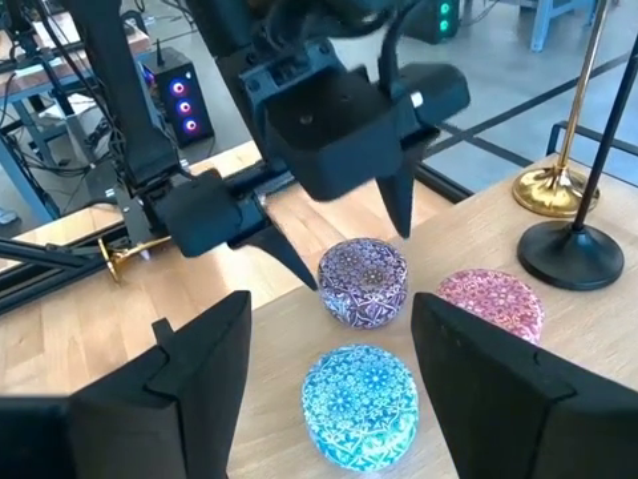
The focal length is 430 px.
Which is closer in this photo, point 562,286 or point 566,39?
point 562,286

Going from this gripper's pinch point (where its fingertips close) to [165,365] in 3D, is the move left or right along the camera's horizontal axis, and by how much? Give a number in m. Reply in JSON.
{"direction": "left", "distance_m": 0.029}

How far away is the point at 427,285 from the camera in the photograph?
33.1cm

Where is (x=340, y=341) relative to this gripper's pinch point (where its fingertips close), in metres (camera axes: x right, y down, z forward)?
(0.010, 0.053, 0.194)

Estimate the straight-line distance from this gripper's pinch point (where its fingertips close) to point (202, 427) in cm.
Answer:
4.9

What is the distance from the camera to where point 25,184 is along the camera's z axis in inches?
64.52

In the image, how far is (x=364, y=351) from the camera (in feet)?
0.816

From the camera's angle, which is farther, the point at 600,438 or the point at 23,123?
the point at 23,123

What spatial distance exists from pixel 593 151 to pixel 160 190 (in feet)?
1.704

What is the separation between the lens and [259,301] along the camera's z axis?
536 millimetres

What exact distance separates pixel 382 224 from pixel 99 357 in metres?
0.404

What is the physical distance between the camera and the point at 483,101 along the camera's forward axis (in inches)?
103.03

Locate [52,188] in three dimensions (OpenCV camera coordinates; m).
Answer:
(-1.336, -0.257, 2.079)

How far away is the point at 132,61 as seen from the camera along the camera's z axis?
46.0cm

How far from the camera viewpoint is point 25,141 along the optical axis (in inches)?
104.47

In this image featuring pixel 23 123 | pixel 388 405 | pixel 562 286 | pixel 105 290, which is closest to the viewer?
pixel 388 405

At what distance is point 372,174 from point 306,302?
0.531 ft

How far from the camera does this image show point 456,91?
0.803 ft

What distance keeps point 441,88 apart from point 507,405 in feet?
0.680

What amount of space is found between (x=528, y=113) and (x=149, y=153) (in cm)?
241.3

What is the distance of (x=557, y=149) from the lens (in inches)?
17.31

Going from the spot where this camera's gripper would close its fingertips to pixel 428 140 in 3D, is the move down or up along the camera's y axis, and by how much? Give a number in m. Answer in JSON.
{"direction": "up", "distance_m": 0.076}

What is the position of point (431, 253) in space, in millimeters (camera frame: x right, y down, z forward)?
(91, 11, 356)

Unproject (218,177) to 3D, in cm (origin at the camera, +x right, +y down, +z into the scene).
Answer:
(-5.9, -3.6, 24.8)

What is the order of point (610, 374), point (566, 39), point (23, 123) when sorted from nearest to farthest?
point (610, 374) → point (23, 123) → point (566, 39)

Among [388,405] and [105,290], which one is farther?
[105,290]

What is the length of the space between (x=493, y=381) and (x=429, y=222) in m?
0.320
